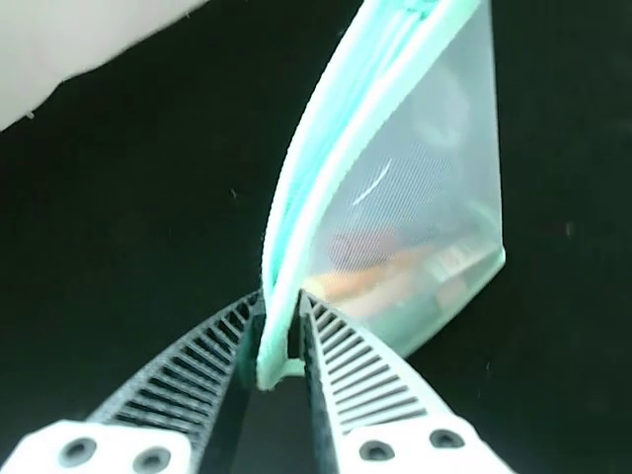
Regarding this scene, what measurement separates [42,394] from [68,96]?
0.27m

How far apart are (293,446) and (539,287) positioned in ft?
0.61

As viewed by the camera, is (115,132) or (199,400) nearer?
(199,400)

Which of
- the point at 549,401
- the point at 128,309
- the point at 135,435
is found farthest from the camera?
the point at 128,309

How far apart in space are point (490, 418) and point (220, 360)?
0.706 feet

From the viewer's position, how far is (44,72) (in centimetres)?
39.4

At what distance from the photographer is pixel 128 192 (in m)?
0.40

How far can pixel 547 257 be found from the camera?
28.1 centimetres

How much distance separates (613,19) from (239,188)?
0.30m

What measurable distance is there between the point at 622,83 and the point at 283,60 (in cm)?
25.6

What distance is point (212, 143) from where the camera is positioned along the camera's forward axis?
390 mm

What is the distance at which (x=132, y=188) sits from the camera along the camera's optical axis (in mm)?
402

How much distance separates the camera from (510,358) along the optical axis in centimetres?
27.0

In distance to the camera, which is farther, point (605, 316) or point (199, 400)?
point (605, 316)

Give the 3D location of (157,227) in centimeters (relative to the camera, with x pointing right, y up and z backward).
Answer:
(-13.5, 1.2, -38.3)

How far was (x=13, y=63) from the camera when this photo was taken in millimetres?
374

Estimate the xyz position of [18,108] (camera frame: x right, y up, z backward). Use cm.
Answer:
(-27.3, 12.3, -41.0)

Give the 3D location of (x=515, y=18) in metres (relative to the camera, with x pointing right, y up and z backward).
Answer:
(0.151, 0.168, -0.337)

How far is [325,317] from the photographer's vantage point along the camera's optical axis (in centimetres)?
12.0

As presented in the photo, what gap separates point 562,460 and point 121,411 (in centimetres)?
25.4

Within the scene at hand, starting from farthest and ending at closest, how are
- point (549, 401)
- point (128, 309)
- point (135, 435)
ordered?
point (128, 309) → point (549, 401) → point (135, 435)

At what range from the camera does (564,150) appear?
0.30 metres

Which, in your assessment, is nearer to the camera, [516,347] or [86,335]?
[516,347]
